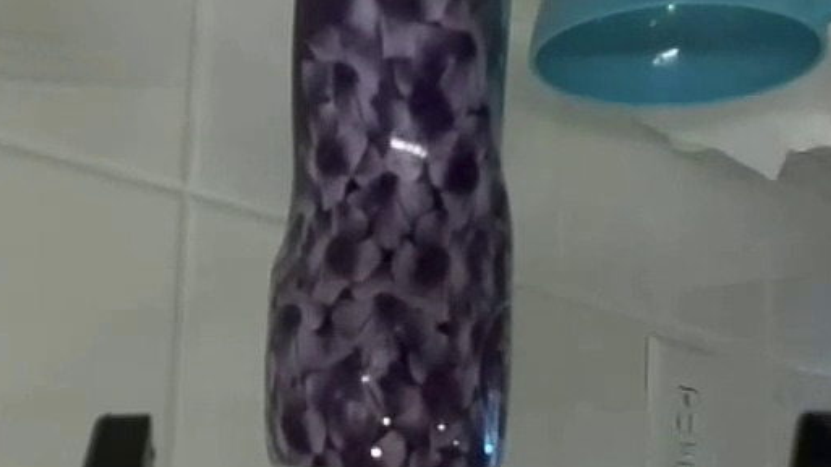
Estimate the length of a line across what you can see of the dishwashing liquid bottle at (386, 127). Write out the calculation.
Real size ≈ 3.9 cm
Edge pixels: (292, 123), (499, 132)
Size in pixels = √((499 − 292)² + (132 − 123)²) = 207 px
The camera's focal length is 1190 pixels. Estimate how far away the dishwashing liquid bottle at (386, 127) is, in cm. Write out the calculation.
Distance from the camera = focal length × real size ÷ size in pixels = 1190 × 3.9 ÷ 207 = 22.4 cm
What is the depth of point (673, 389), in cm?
61.1
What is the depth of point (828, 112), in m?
0.502
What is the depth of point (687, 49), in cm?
44.6
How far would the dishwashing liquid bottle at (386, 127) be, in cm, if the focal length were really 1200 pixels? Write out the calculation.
Distance from the camera = focal length × real size ÷ size in pixels = 1200 × 3.9 ÷ 207 = 22.6 cm
